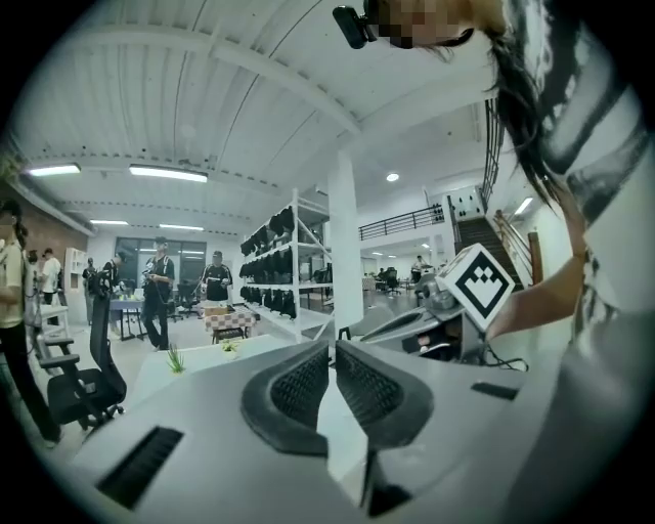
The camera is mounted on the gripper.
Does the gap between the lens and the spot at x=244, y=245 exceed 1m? Yes
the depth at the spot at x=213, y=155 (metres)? The camera depth at the spot at x=213, y=155 is 1.68m.
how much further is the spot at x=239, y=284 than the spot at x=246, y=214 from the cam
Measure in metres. Relative to the spot at x=246, y=214, the spot at x=239, y=284 is further back by 0.95m.
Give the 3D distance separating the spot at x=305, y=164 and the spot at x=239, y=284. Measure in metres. Going straight from the spot at x=305, y=164 to the spot at x=239, y=284 covers 4.39m.
